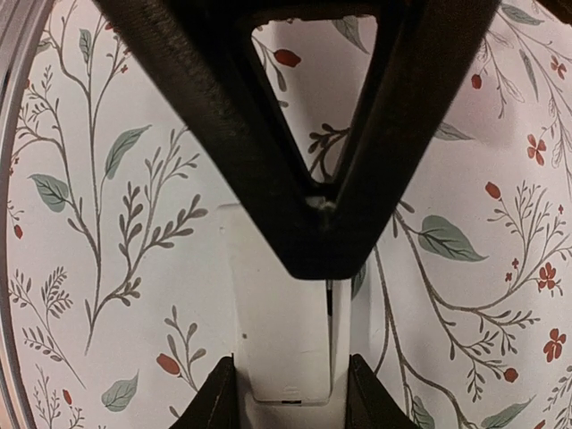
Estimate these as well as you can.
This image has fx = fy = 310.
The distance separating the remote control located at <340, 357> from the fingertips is 1 in.
